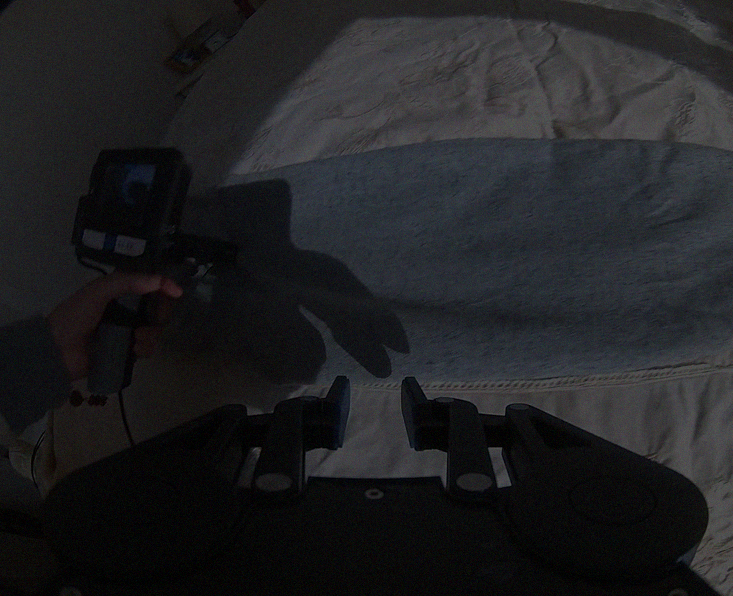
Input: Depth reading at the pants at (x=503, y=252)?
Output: ~19.0 cm
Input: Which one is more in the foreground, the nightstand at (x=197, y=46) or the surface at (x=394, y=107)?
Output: the surface at (x=394, y=107)
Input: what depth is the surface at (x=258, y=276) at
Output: ~26.6 cm
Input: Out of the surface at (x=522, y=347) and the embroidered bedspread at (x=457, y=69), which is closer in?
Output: the surface at (x=522, y=347)
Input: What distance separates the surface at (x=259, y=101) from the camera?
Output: ~42.8 cm
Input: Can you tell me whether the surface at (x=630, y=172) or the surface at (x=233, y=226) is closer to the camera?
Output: the surface at (x=630, y=172)
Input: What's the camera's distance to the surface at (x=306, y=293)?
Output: ~23.7 cm
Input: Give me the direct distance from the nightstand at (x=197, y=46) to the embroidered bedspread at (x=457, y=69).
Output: ~165.8 cm
